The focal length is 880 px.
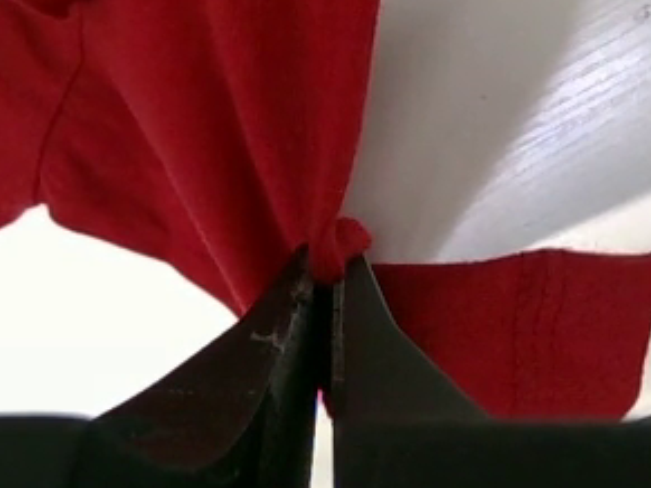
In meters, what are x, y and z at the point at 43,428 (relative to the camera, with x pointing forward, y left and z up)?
(0.035, 0.011, -0.007)

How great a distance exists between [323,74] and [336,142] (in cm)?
1.6

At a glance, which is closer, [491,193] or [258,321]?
[258,321]

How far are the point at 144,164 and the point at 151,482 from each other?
0.677 feet

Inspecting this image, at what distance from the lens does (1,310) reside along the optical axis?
1.014 feet

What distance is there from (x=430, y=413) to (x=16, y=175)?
211 mm

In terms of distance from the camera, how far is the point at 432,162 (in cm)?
24.4

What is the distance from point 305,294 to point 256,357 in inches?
0.94

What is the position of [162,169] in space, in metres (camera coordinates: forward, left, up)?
(0.242, 0.044, 0.021)

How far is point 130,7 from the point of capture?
0.676ft

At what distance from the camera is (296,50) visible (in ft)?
0.581

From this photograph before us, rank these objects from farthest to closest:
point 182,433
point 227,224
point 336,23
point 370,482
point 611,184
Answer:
point 611,184 > point 227,224 > point 336,23 > point 182,433 > point 370,482

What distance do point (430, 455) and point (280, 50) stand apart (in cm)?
15.2

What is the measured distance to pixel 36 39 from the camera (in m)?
0.235

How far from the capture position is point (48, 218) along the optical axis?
28.0 centimetres

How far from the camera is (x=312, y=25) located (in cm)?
17.5

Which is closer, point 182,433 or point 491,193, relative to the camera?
point 182,433

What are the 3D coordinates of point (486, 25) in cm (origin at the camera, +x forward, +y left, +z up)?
(21.8, -4.1, 5.6)

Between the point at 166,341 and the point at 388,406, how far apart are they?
0.747 ft

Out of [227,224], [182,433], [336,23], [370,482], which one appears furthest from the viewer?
[227,224]

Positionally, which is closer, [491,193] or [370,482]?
[370,482]

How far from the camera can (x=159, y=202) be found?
0.251m

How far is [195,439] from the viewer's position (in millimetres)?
74
